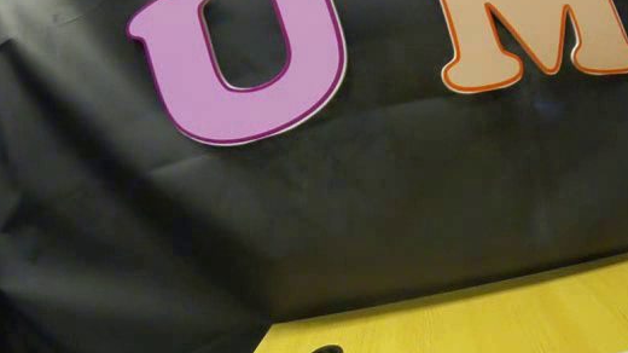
What's the camera's distance to the spot at <336, 336> (cm)? Tell me briefly.
Close to 51.3 cm.

What's the as-the-crow-flies distance from the spot at <460, 65> to the spot at <408, 168> (cm)? Tell me briefly.
Estimated: 16.8 cm.

What's the depth to the spot at <70, 224> (cm)? Tell me briefly.
55.5 cm, roughly.

How far away from the viewer does the spot at <251, 149> sit (cm)? Tell me briefly.
Maybe 51.4 cm.

From the camera, how far is the spot at <408, 168> (cm)? Answer in a sentence.
It's 49.4 cm away.

Let me know the depth of the spot at <460, 65>. Use cm. Tell me briefly.
44.7 cm or so.

The spot at <203, 219> is how far from the camera (cm)? Answer in a sentence.
It's 54.4 cm away.

Please determine how far apart the spot at <336, 336> and the spot at <203, 219> are. Use cm. Answer in a sentence.
My estimate is 27.5 cm.

